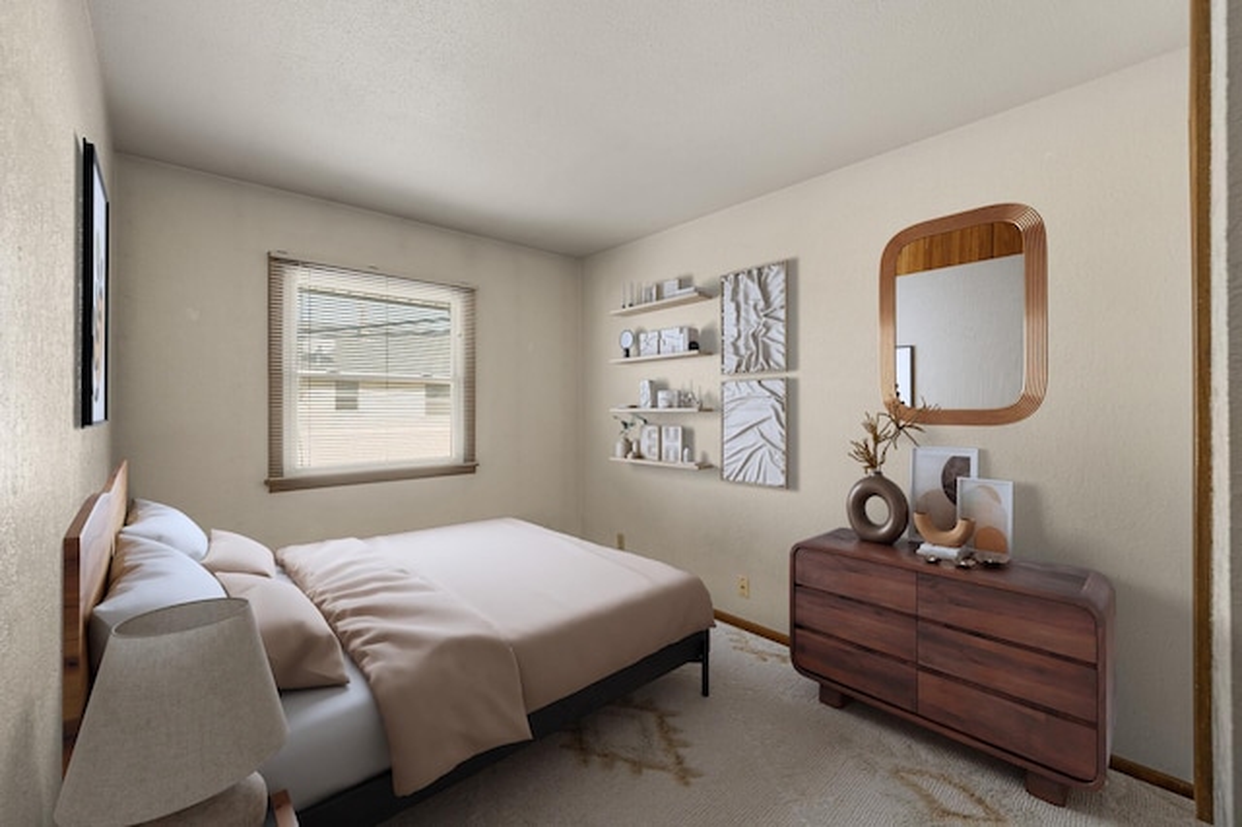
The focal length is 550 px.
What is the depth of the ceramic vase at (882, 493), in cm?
253.5
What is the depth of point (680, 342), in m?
3.766
